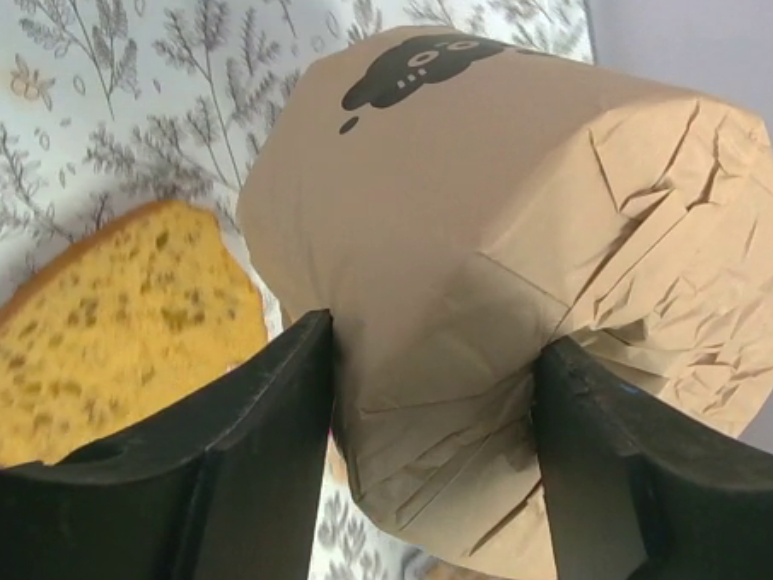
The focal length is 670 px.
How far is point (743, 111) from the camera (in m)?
0.126
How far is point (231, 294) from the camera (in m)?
0.268
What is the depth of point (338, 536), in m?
0.364
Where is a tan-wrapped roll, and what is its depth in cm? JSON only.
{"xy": [482, 200], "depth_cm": 11.4}
